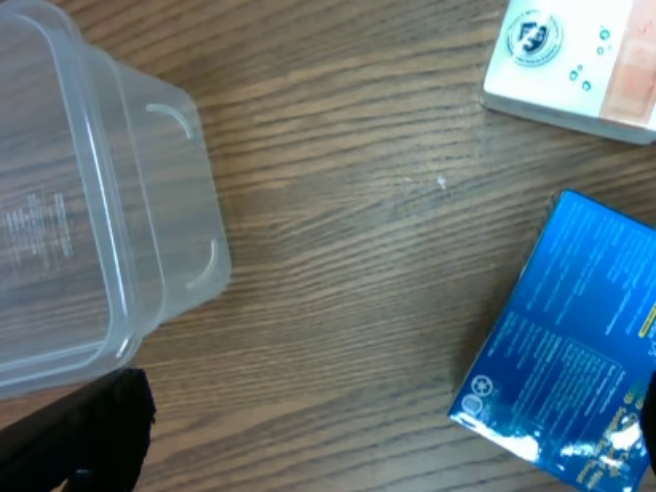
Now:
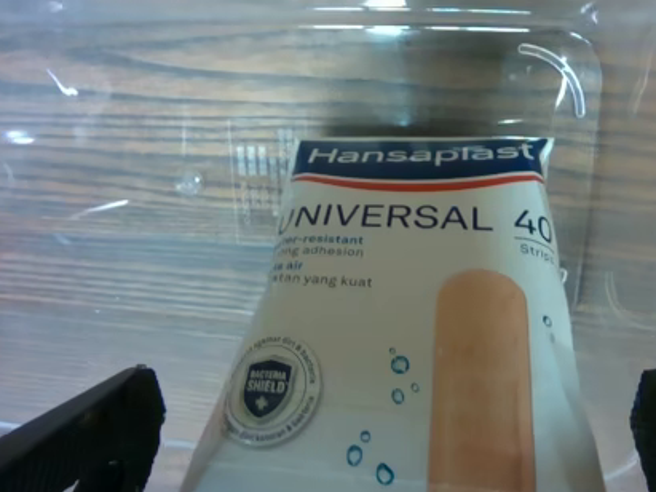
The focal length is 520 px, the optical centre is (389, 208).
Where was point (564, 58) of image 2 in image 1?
[177, 111]
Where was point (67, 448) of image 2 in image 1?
on the gripper
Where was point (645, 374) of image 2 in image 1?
on the gripper
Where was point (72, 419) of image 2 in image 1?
on the gripper
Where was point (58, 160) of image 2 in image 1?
out of view
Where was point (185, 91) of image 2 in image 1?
out of view
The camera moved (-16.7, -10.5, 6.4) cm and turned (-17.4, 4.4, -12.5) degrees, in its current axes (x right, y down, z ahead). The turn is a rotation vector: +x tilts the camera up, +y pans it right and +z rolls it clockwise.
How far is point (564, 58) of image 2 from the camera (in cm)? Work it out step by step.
Match in image 1: (177, 111)
Lens distortion: small
Without the rotation = (177, 111) rotated by (17.4, -4.4, 12.5) degrees = (147, -133)
Parallax in x = 147 − 564 = -417 px
Pixels from centre = 147 − 389 = -242 px
Depth = (focal length × move right − pixels from centre × move ahead) ÷ parallax = (520 × (-16.7) − (-242) × 6.4) ÷ (-417) = (-8684 − (-1548.8)) ÷ (-417) = -7135.2 ÷ (-417) = 17.1 cm
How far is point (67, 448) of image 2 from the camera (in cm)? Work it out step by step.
Match in image 1: it moves with the camera, so can't triangulate
Depth ≈ 7.0 cm
